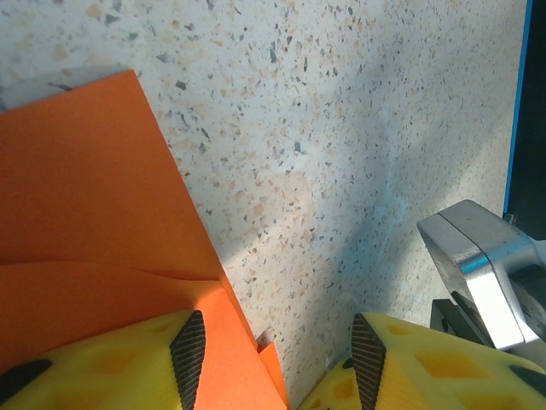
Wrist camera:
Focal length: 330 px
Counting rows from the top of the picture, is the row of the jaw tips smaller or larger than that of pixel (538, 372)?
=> The row number is smaller for the jaw tips.
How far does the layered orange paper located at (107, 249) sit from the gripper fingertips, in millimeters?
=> The gap is 49mm.
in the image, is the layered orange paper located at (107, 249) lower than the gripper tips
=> No.
